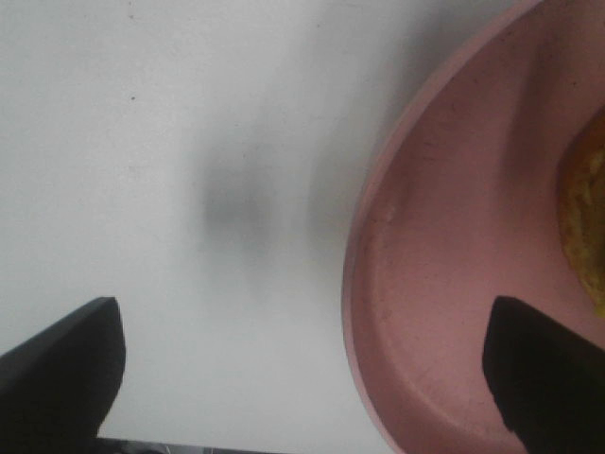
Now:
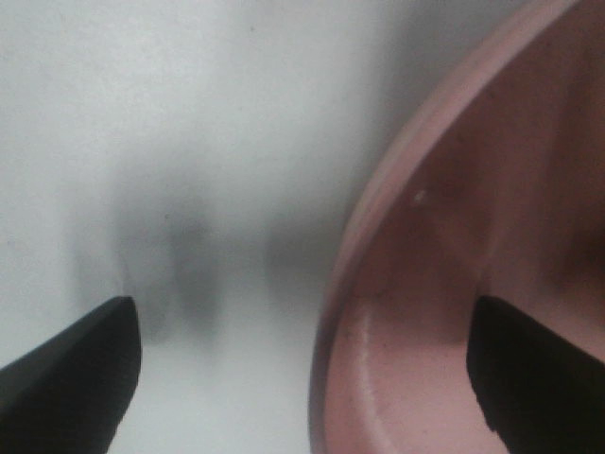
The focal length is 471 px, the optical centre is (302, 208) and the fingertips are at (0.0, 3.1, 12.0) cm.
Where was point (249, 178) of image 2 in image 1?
[305, 130]
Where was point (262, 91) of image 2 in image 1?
[320, 68]
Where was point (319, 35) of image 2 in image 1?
[363, 31]
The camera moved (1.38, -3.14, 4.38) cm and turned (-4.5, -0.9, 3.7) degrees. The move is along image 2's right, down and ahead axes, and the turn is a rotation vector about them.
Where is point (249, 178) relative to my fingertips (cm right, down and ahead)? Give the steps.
Match in image 1: (305, 130)
Lens distortion: small
With the camera's turn undone = (305, 130) rotated by (4.5, 0.9, -3.7) degrees = (306, 91)
Disparity in y = 91 - 178 = -87 px
Pixels from centre = 91 - 208 = -117 px
Depth = (focal length * move down - pixels from centre * move ahead) / disparity = (471 * (-3.14) - (-117) * 4.38) / (-87) = (-1478.94 - (-512.46)) / (-87) = -966.48 / (-87) = 11.1 cm
Right of the camera = (x - centre x) * depth / focal length = (249 - 302) * 11.1 / 471 = -1.2 cm
Down from the camera = (y - centre y) * depth / focal length = (178 - 208) * 11.1 / 471 = -0.7 cm
Offset = (right, down, depth) - fingertips = (-1.2, -0.7, 11.1) - (0.0, 3.1, 12.0) = (-1.2, -3.8, -0.9) cm
Would closing now pinch that exact spot? no
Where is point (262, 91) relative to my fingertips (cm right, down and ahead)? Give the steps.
Match in image 1: (320, 68)
Lens distortion: small
With the camera's turn undone = (320, 68) rotated by (4.5, 0.9, -3.7) degrees = (317, 25)
Disparity in y = 25 - 91 = -66 px
Pixels from centre = 25 - 208 = -183 px
Depth = (focal length * move down - pixels from centre * move ahead) / disparity = (471 * (-3.14) - (-183) * 4.38) / (-66) = (-1478.94 - (-801.54)) / (-66) = -677.4 / (-66) = 10.3 cm
Right of the camera = (x - centre x) * depth / focal length = (262 - 302) * 10.3 / 471 = -0.9 cm
Down from the camera = (y - centre y) * depth / focal length = (91 - 208) * 10.3 / 471 = -2.6 cm
Offset = (right, down, depth) - fingertips = (-0.9, -2.6, 10.3) - (0.0, 3.1, 12.0) = (-0.9, -5.7, -1.7) cm
Would closing now pinch that exact spot? no
